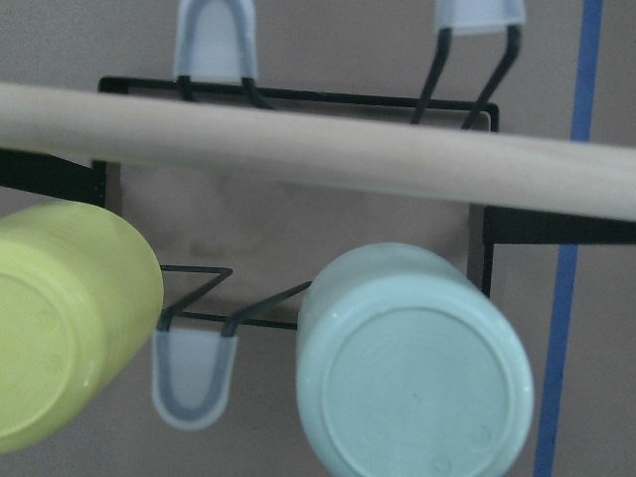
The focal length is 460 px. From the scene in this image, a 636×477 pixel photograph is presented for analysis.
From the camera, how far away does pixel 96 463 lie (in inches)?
11.06

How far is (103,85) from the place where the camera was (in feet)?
0.891

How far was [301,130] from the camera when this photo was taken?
0.289ft

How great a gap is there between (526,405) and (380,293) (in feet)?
0.140

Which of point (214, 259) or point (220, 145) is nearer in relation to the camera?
point (220, 145)

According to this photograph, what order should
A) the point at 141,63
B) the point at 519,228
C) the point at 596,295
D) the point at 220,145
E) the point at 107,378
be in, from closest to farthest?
the point at 220,145 → the point at 107,378 → the point at 519,228 → the point at 596,295 → the point at 141,63

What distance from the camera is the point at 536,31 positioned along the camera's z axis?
260 millimetres

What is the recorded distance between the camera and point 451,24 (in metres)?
0.107

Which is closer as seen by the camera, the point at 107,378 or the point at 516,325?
the point at 107,378

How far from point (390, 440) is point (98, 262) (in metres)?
0.096

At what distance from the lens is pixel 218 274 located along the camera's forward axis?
0.892 ft

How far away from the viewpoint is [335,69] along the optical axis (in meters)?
0.269

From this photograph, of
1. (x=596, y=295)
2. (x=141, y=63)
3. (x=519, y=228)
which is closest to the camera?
(x=519, y=228)

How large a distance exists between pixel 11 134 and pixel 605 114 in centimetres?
28.1

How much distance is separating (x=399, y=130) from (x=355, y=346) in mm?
52

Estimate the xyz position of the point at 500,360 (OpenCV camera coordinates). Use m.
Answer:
(0.042, 0.028, 0.107)

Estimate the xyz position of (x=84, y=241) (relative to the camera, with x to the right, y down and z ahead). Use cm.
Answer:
(-7.1, 0.0, 14.1)

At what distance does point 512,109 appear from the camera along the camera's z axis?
26.1 centimetres

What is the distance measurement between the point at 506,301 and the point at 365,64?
0.158 meters

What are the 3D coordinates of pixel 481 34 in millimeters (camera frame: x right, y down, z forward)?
(93, -117, 262)

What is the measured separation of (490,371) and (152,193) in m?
0.226

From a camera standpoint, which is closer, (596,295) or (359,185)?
(359,185)

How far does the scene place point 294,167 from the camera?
0.293 ft
